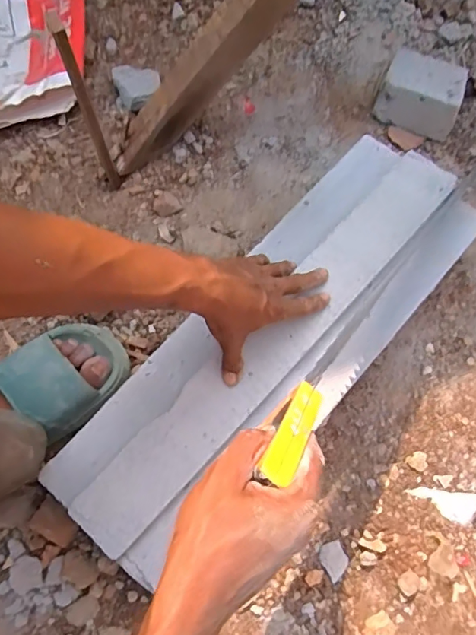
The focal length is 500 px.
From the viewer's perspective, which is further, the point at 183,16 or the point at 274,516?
the point at 183,16

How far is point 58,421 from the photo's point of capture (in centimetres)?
58.8

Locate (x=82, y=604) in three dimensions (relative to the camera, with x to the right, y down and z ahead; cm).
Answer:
(-18.0, 33.2, 55.5)

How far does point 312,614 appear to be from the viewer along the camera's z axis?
1.894 ft

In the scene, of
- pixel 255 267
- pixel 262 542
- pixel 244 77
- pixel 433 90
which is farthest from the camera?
pixel 244 77

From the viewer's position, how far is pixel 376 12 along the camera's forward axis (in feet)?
2.823

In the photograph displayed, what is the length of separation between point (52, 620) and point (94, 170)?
2.019ft

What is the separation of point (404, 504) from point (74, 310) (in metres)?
0.476

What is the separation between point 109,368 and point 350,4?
0.732 m

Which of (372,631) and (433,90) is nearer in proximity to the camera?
(372,631)

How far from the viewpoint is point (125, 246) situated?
37.8cm

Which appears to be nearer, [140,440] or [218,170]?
[140,440]

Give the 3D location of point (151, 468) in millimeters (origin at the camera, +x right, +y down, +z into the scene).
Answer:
(-91, 158, 511)

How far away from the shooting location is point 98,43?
0.843m

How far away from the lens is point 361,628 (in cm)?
56.7

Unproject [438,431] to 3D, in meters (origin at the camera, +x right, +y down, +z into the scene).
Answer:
(0.254, 0.145, 0.629)

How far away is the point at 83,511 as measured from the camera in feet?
1.636

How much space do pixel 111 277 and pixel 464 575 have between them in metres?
0.544

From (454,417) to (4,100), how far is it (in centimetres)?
79.1

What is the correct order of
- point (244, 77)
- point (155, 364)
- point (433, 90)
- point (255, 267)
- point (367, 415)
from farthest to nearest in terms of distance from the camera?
point (244, 77), point (433, 90), point (367, 415), point (155, 364), point (255, 267)

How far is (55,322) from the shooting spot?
2.202ft

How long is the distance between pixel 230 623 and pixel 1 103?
2.605ft

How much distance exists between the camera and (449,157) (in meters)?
0.773
